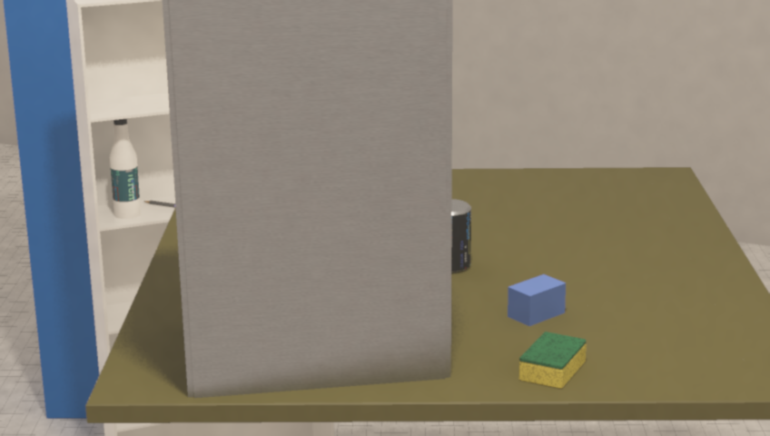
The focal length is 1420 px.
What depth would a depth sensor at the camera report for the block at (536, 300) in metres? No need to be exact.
2.2

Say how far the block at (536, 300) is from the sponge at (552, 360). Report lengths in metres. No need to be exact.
0.2

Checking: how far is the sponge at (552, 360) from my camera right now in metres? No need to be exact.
2.0

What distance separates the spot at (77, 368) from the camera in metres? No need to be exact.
3.9

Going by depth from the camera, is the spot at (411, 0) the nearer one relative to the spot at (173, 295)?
yes

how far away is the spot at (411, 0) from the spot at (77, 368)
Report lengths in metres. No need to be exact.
2.3

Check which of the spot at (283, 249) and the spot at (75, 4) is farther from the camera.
spot at (75, 4)

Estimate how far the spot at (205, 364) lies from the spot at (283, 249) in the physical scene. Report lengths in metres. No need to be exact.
0.2

